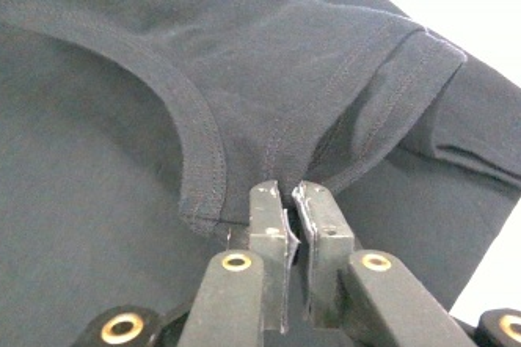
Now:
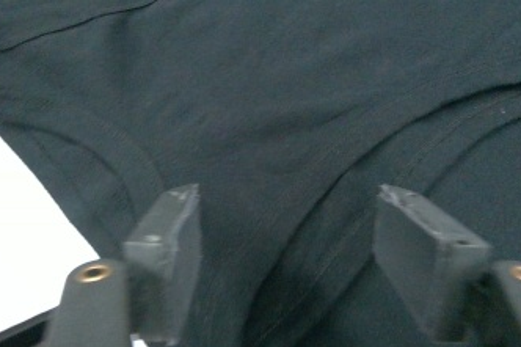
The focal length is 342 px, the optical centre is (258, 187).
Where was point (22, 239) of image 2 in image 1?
out of view
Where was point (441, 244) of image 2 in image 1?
on the gripper
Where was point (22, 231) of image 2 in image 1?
out of view
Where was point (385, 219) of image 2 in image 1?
on the gripper
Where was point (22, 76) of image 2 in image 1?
out of view
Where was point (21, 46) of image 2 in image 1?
out of view
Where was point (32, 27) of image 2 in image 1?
out of view
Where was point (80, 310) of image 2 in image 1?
on the gripper
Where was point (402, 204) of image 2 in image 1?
on the gripper
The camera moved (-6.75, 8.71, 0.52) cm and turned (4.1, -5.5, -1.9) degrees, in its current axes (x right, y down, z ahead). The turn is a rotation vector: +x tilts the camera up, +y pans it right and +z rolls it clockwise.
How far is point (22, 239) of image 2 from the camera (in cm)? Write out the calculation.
Same point in image 1: out of view, so can't triangulate
Estimated depth ≈ 16.0 cm
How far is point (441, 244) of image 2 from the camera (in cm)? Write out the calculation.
Same point in image 1: it moves with the camera, so can't triangulate
Estimated depth ≈ 6.9 cm
